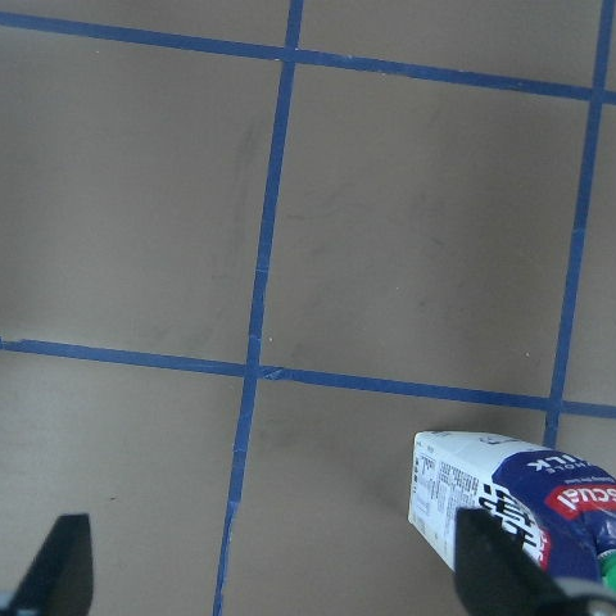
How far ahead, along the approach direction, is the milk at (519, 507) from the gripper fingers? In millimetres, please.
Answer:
about 157 millimetres
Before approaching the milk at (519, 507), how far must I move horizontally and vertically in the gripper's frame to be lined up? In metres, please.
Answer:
right by 0.147 metres, then down by 0.068 metres
